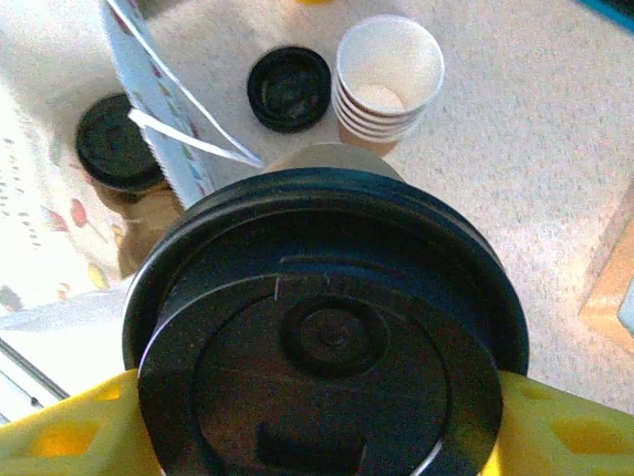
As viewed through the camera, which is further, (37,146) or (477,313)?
(37,146)

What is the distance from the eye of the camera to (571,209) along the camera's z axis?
476 mm

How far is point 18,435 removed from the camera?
2.69 inches

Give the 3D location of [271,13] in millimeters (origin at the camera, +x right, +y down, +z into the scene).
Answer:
(-54, -269, 517)

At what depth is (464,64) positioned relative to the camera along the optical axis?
50.8 cm

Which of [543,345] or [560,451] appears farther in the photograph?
[543,345]

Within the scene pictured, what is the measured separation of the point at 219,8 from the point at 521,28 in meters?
0.366

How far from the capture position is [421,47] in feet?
1.203

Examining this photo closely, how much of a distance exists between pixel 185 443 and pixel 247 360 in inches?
0.91

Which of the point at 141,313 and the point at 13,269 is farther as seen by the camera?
the point at 13,269

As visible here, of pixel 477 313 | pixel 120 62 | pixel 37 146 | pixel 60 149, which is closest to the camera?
pixel 477 313

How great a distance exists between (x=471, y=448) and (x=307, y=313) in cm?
4.4

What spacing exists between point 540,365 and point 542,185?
0.195 meters

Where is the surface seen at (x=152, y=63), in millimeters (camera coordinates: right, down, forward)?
(-98, -103, 255)

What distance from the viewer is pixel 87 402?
77 millimetres

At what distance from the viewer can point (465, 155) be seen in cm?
48.6

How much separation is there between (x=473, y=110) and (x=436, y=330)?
1.576 feet

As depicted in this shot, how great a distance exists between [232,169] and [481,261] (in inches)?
16.52

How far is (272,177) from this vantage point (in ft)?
0.267

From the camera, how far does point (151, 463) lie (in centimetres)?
8.4

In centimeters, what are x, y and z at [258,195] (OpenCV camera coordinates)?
(-1.1, -0.8, 7.8)

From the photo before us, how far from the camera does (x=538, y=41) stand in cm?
51.6

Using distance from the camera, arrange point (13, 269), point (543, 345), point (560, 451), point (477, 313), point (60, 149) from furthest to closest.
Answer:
point (543, 345), point (60, 149), point (13, 269), point (477, 313), point (560, 451)
